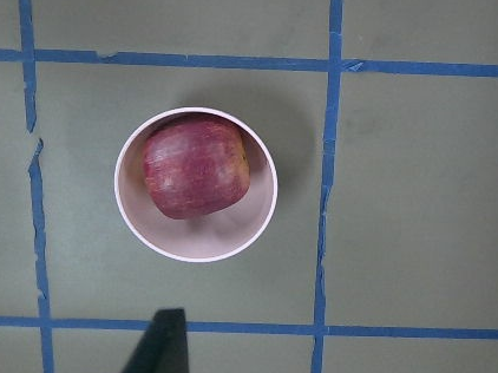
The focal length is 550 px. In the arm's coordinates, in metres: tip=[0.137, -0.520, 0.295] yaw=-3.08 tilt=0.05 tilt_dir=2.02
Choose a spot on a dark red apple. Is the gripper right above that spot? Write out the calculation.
Dark red apple: pixel (195, 157)
Where the gripper would land: (319, 137)
Error right in the picture ≈ -0.089 m
Error up in the picture ≈ -0.001 m
Picture right, in the arm's axes = (cos(yaw), sin(yaw)) = (cos(-3.08), sin(-3.08)) = (-0.998, -0.062)
Picture up, in the arm's axes = (-sin(yaw), cos(yaw)) = (0.062, -0.998)
Move = error right * picture right + error up * picture up = -0.089 * (-0.998, -0.062) + (-0.001) * (0.062, -0.998) = (0.089, 0.007) m
Goal = tip + move = (0.137, -0.520) + (0.089, 0.007) = (0.226, -0.513) m
Length of the move = sqrt(0.089^2 + 0.007^2) = 0.089 m
Lined up (within 0.02 m)? 0.089 >= 0.02, so no
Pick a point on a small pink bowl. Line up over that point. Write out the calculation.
Small pink bowl: pixel (216, 236)
Where the gripper would land: (319, 137)
Error right in the picture ≈ -0.084 m
Error up in the picture ≈ -0.073 m
Picture right, in the arm's axes = (cos(yaw), sin(yaw)) = (cos(-3.08), sin(-3.08)) = (-0.998, -0.062)
Picture up, in the arm's axes = (-sin(yaw), cos(yaw)) = (0.062, -0.998)
Move = error right * picture right + error up * picture up = -0.084 * (-0.998, -0.062) + (-0.073) * (0.062, -0.998) = (0.079, 0.078) m
Goal = tip + move = (0.137, -0.520) + (0.079, 0.078) = (0.216, -0.442) m
Length of the move = sqrt(0.079^2 + 0.078^2) = 0.111 m
Lined up before the move (within 0.02 m)? 0.111 >= 0.02, so no
